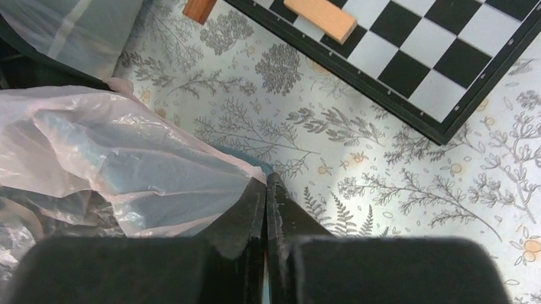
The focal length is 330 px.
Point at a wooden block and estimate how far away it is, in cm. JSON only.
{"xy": [319, 13], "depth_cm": 32.7}
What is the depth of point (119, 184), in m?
0.159
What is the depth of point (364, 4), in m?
0.327
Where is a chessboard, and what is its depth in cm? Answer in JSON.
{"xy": [400, 27], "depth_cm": 31.5}
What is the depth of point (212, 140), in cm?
42.2
